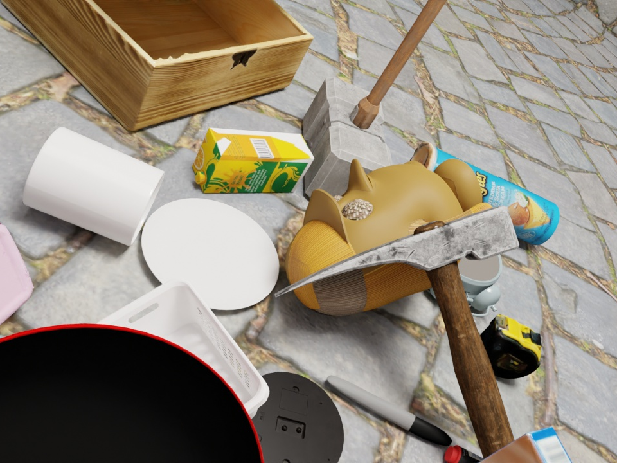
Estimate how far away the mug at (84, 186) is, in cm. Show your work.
Opposite edges: (33, 161), (149, 212)
Real size ≈ 11.4 cm
Size in the image = √((149 − 33)² + (212 − 161)²) = 127 px
Focal length ≈ 590 px
Distance from the camera = focal length × real size ÷ size in the image = 590 × 11.4 ÷ 127 = 53.0 cm
